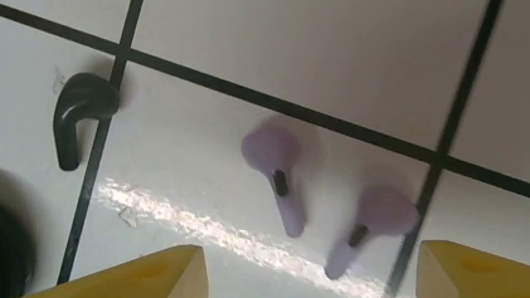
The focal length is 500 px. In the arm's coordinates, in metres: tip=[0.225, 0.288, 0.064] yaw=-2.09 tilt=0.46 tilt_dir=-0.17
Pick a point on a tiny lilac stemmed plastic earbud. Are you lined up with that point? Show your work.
Tiny lilac stemmed plastic earbud: at (385, 211)
Spot straight below the gripper: (341, 197)
Gap right in the picture ~ 0.013 m
Gap up in the picture ~ -0.003 m
Picture right, in the arm's axes = (cos(yaw), sin(yaw)) = (cos(-2.09), sin(-2.09)) = (-0.496, -0.868)
Picture up, in the arm's axes = (-sin(yaw), cos(yaw)) = (0.868, -0.496)
Move = gap right * picture right + gap up * picture up = 0.013 * (-0.496, -0.868) + (-0.003) * (0.868, -0.496) = (-0.009, -0.010) m
Goal = tip + move = (0.225, 0.288) + (-0.009, -0.010) = (0.216, 0.278) m
Length of the move = sqrt((-0.009)**2 + (-0.010)**2) = 0.013 m
Lined up (within 0.02 m)? 0.013 < 0.02, so yes
